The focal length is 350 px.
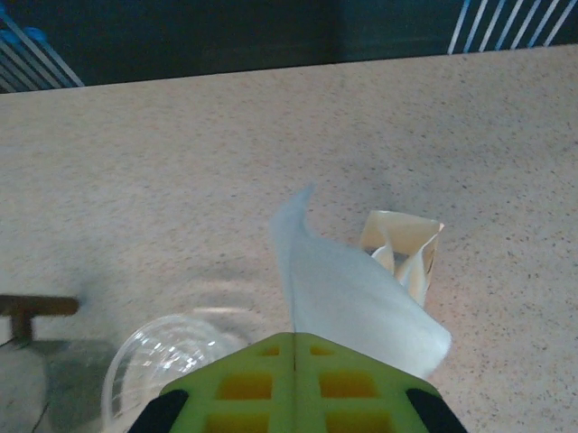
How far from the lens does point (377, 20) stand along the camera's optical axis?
1.334 ft

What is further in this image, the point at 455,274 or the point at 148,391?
the point at 455,274

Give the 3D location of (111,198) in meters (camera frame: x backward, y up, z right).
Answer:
(-0.424, 0.026, -0.216)

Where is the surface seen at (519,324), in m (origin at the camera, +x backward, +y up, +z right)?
(-0.317, -0.095, 0.208)

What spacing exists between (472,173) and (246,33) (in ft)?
1.01

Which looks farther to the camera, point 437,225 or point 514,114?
point 514,114

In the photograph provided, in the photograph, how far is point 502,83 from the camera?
0.41 meters

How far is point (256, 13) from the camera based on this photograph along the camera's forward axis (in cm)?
40.2

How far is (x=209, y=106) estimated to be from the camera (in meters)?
0.46

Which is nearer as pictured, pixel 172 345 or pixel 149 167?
pixel 172 345

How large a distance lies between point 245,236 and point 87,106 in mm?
309

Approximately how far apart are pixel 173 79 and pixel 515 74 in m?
0.43

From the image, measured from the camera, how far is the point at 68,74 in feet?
1.60

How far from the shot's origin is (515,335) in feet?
1.03

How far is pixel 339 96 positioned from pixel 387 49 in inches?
3.56

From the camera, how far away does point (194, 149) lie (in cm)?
43.5

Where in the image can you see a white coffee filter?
[351, 303]

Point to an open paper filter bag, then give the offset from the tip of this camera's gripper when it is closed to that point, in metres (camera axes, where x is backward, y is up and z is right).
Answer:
(401, 244), offset (-0.163, 0.017, 0.079)

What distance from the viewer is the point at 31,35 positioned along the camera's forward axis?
43.1 centimetres
